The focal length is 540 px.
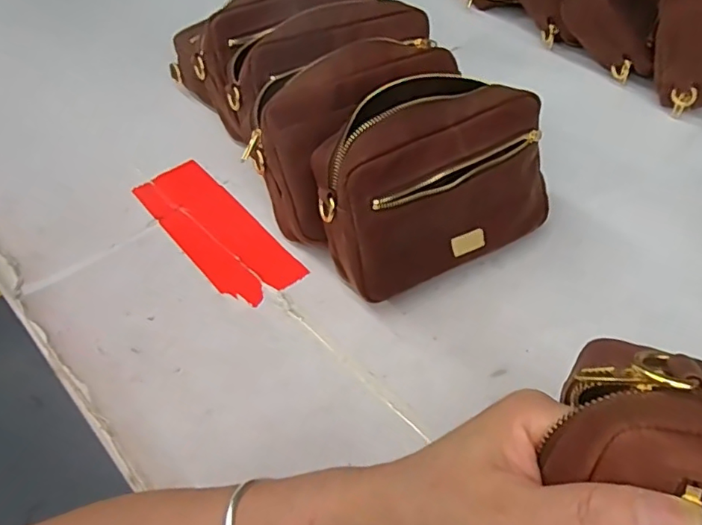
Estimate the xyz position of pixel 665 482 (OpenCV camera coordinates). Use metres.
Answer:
(0.103, 0.072, 0.176)

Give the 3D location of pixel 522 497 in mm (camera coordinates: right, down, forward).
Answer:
(61, 83, 190)

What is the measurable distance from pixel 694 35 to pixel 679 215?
0.638 ft

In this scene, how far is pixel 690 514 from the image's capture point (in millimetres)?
168

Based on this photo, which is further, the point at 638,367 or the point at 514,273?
the point at 514,273

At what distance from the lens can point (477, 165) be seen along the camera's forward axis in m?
0.386

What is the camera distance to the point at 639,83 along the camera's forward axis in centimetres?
64.9

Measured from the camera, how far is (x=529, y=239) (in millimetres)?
480

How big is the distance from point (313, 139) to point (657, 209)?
330 millimetres

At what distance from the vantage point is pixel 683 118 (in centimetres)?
59.3

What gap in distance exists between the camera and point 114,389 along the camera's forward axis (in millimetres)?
384

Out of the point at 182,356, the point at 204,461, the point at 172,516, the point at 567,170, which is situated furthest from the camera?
the point at 567,170

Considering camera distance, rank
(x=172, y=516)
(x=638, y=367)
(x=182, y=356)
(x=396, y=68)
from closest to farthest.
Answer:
(x=638, y=367)
(x=172, y=516)
(x=182, y=356)
(x=396, y=68)

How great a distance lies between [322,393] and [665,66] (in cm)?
50.0

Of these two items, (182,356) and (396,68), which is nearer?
(182,356)

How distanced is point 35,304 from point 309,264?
222mm

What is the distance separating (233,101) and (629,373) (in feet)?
1.341

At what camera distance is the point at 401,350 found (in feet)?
1.354

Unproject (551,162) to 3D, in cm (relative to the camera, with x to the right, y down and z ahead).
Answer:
(19.6, -9.8, 52.6)

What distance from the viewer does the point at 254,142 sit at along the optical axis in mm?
432

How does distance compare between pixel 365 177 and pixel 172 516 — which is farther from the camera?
pixel 365 177

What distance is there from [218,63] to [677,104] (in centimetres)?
48.8

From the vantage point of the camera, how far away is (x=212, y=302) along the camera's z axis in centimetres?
43.6
